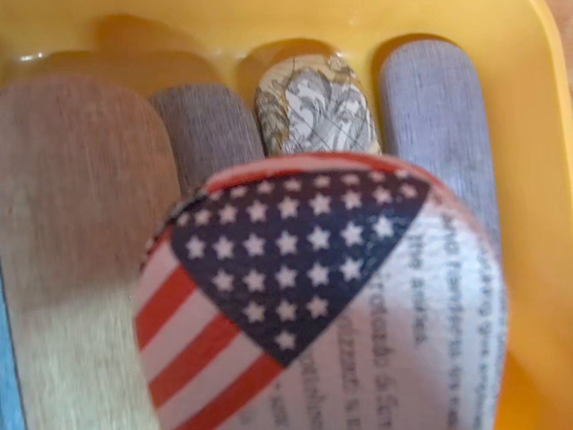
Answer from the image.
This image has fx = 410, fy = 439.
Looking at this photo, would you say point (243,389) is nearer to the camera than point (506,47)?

Yes

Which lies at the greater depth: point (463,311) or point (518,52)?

Point (518,52)

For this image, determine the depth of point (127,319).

15.4 centimetres

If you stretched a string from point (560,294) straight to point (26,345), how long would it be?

24.4 centimetres

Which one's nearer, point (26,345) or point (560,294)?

Point (26,345)

